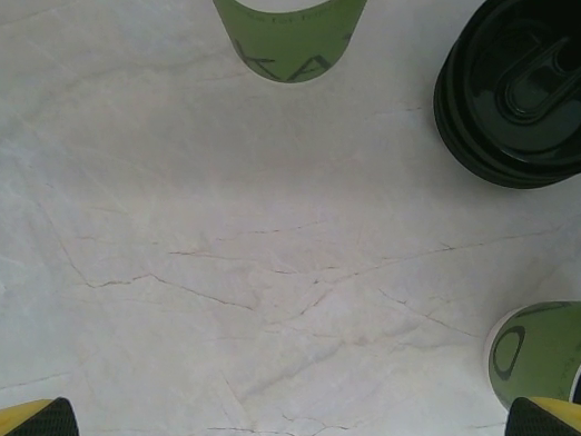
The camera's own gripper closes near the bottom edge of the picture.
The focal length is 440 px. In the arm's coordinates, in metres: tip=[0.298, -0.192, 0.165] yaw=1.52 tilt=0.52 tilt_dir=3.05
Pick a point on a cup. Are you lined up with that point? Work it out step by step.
Cup: at (288, 33)
Spot straight below the gripper: (282, 337)
Error right in the picture ≈ 0.003 m
Error up in the picture ≈ 0.127 m
Picture right, in the arm's axes = (cos(yaw), sin(yaw)) = (cos(1.52), sin(1.52)) = (0.051, 0.999)
Picture up, in the arm's axes = (-sin(yaw), cos(yaw)) = (-0.999, 0.051)
Move = error right × picture right + error up × picture up = 0.003 × (0.051, 0.999) + 0.127 × (-0.999, 0.051) = (-0.127, 0.009) m
Goal = tip + move = (0.298, -0.192) + (-0.127, 0.009) = (0.171, -0.183) m
Distance to move = √((-0.127)² + 0.009²) = 0.127 m
Lined up (within 0.02 m)? 0.127 ≥ 0.02, so no
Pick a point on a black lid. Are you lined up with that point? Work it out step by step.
Black lid: at (541, 99)
Spot straight below the gripper: (282, 337)
Error right in the picture ≈ 0.125 m
Error up in the picture ≈ 0.118 m
Picture right, in the arm's axes = (cos(yaw), sin(yaw)) = (cos(1.52), sin(1.52)) = (0.051, 0.999)
Picture up, in the arm's axes = (-sin(yaw), cos(yaw)) = (-0.999, 0.051)
Move = error right × picture right + error up × picture up = 0.125 × (0.051, 0.999) + 0.118 × (-0.999, 0.051) = (-0.112, 0.131) m
Goal = tip + move = (0.298, -0.192) + (-0.112, 0.131) = (0.186, -0.061) m
Distance to move = √((-0.112)² + 0.131²) = 0.172 m
Lined up (within 0.02 m)? 0.172 ≥ 0.02, so no
